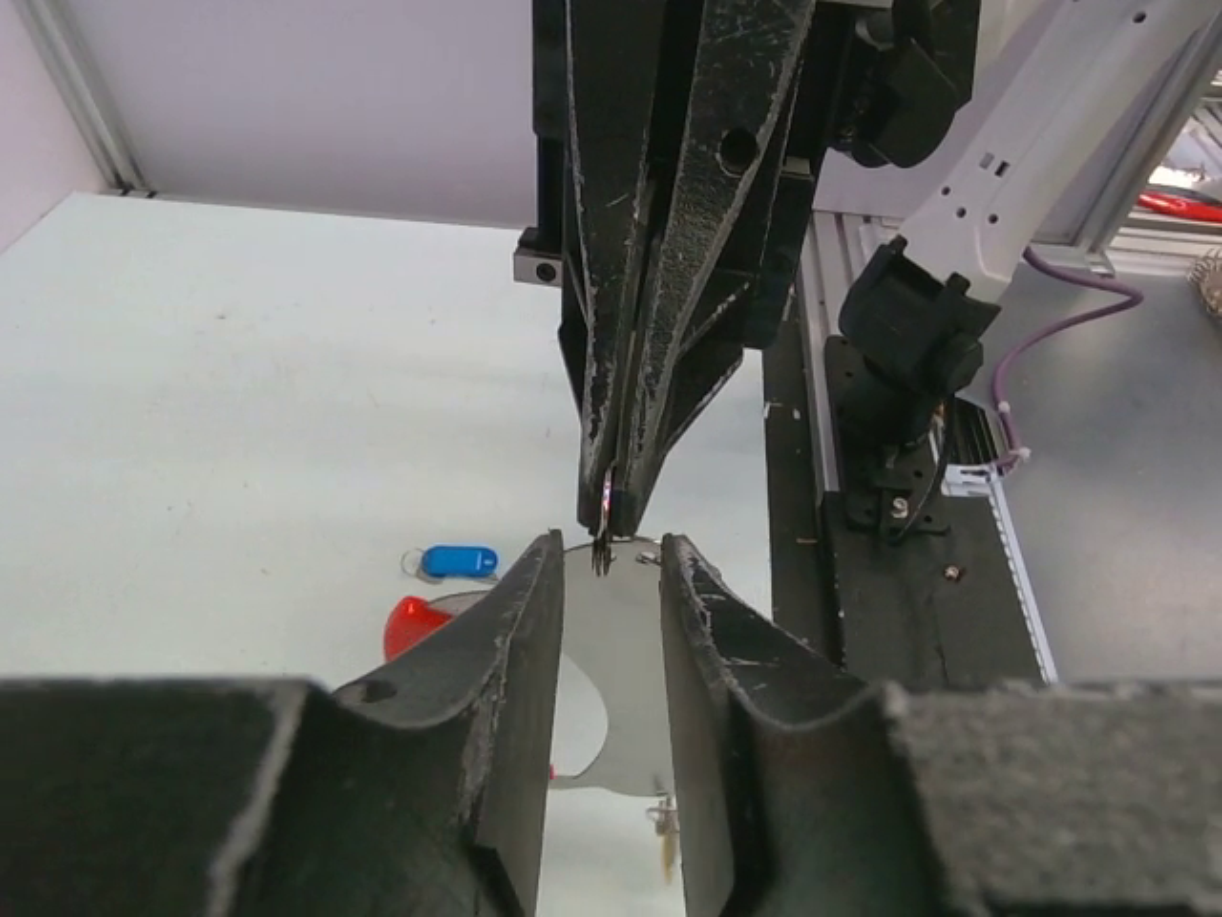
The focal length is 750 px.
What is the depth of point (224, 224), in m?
0.730
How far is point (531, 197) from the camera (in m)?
0.794
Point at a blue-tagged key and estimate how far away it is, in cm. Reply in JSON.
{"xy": [468, 562], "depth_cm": 47.9}
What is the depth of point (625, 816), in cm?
38.6
